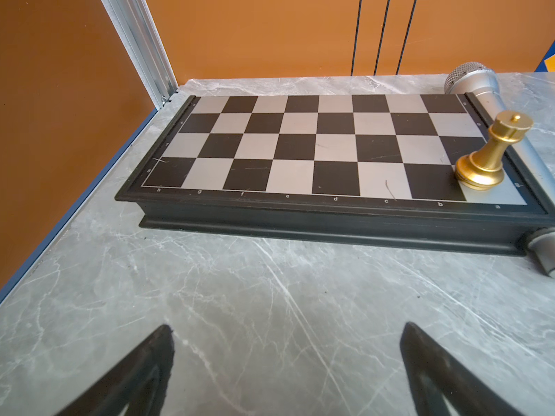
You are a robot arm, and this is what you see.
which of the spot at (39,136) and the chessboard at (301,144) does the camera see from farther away That's the spot at (39,136).
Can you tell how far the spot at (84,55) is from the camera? 309 mm.
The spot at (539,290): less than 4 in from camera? No
